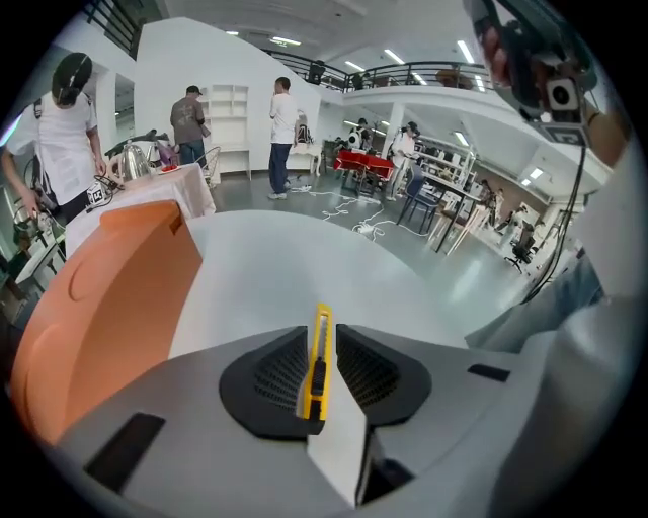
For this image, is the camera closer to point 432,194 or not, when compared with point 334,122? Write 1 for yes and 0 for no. 1
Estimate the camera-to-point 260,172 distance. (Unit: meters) 2.99 m
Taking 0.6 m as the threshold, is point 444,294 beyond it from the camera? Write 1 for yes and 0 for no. 1
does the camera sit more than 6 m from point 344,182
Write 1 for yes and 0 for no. 0
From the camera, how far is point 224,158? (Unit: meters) 2.33 m
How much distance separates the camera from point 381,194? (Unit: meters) 2.78 m
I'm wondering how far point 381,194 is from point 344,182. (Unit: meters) 0.75 m
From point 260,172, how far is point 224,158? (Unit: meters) 0.84 m
